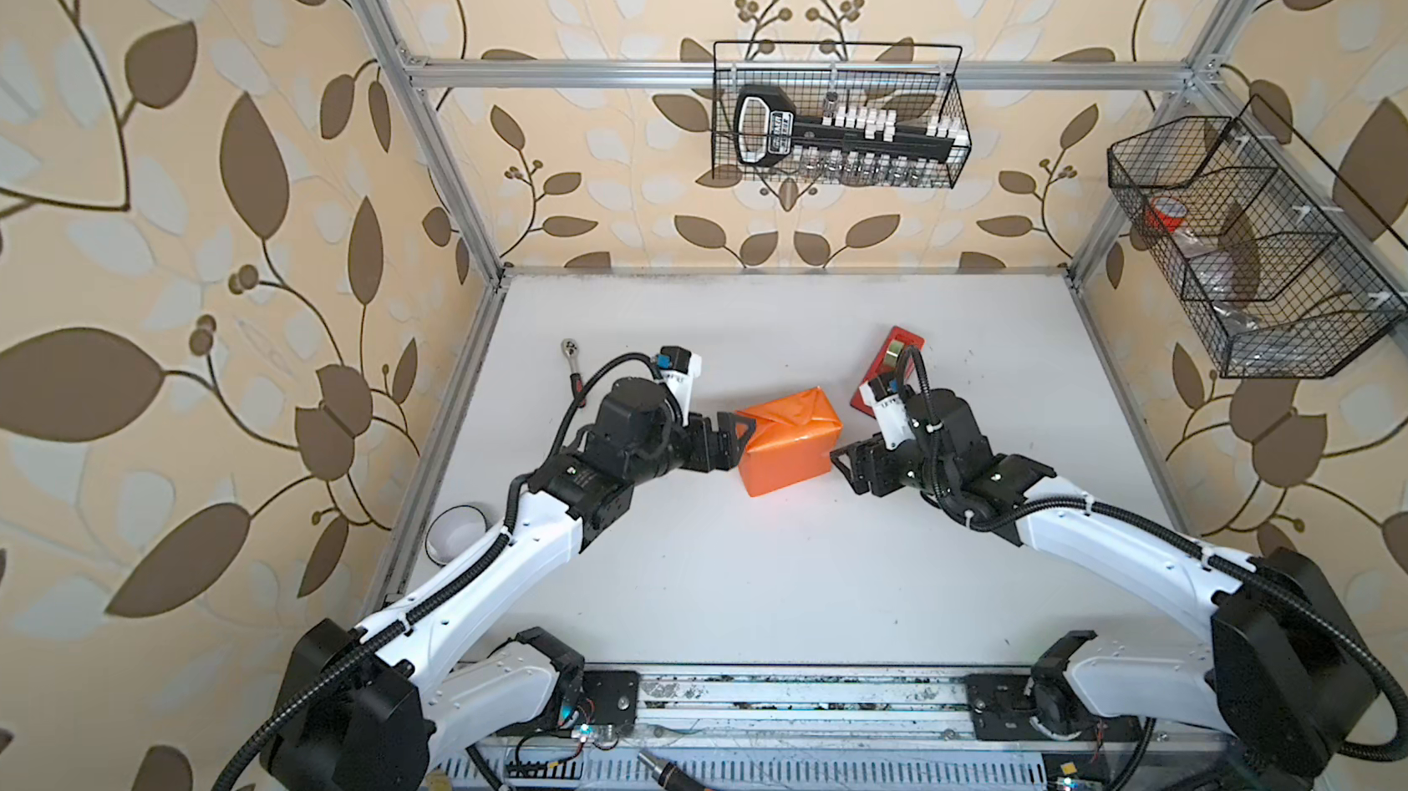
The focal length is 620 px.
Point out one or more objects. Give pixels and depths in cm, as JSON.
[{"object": "black socket set holder", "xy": [766, 126], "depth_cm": 85.2}, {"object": "red cap plastic bottle", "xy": [1217, 267], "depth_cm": 80.3}]
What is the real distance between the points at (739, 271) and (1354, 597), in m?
1.003
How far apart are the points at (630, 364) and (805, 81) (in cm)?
50.5
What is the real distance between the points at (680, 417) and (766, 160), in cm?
41.0
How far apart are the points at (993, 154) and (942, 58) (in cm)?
21.6
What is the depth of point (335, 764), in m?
0.414
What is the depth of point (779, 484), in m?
0.936
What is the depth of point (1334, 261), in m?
0.687
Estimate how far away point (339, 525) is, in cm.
82.6
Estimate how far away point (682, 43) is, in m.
0.909
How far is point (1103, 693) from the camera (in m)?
0.607
